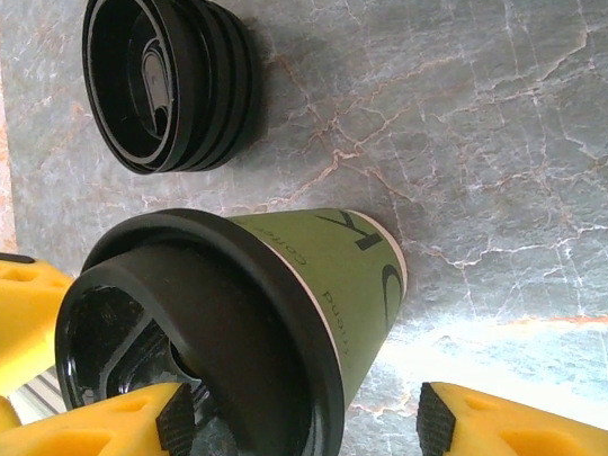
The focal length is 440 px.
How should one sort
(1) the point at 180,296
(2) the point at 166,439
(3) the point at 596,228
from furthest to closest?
(3) the point at 596,228 > (1) the point at 180,296 > (2) the point at 166,439

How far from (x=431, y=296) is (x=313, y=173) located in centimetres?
8.3

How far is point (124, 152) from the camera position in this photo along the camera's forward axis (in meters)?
0.229

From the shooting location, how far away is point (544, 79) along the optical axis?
6.08 inches

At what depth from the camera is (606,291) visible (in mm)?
149

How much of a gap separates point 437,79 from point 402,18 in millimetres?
31

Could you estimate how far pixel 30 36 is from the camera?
1.359 feet

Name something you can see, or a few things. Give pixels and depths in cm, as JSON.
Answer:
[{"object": "cup wall", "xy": [343, 275], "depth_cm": 13.7}]

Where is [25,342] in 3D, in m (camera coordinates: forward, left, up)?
(0.146, 0.094, -0.039)

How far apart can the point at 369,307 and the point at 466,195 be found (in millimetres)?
67

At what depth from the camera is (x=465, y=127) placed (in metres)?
0.173

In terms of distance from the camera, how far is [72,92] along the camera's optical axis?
37.4 cm

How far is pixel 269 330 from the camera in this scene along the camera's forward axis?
10.6 cm

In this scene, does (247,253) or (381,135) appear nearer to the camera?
(247,253)

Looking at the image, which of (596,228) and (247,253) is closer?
(247,253)

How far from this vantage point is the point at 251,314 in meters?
0.105

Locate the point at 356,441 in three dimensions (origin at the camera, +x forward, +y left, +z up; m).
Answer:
(0.225, -0.027, -0.111)

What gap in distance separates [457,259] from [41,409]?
545 mm
